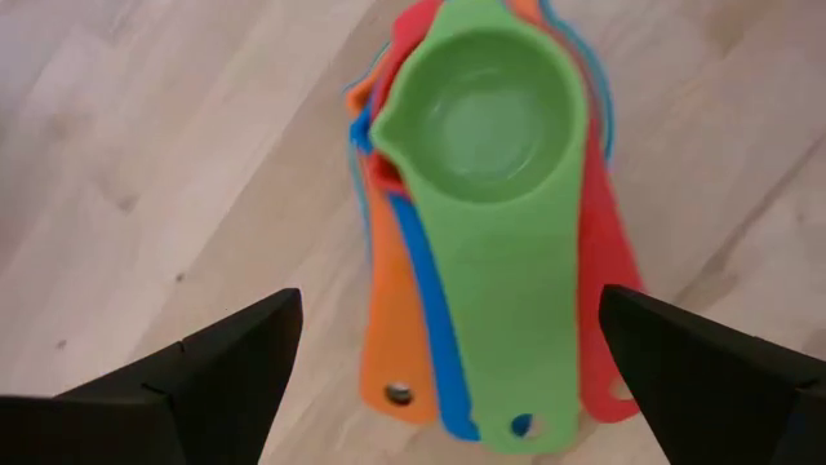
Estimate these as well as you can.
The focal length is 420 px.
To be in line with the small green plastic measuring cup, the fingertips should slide 1.0 centimetres to the right.
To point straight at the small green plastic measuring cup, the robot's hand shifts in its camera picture up.
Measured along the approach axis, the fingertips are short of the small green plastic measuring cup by 3.7 centimetres.
